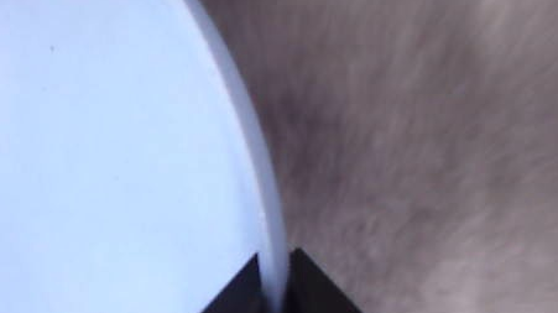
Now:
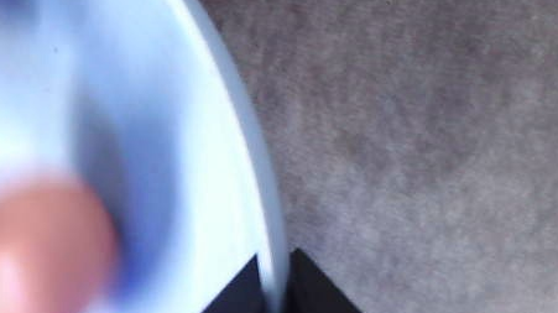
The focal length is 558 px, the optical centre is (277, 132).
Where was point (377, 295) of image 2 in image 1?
out of view
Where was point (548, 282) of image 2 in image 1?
out of view
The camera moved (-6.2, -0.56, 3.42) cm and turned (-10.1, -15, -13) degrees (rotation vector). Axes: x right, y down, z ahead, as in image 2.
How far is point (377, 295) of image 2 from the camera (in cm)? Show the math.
Match in image 1: out of view, so can't triangulate
Depth: about 21.6 cm
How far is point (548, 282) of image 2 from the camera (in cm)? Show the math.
Match in image 1: out of view, so can't triangulate
Depth: about 17.9 cm
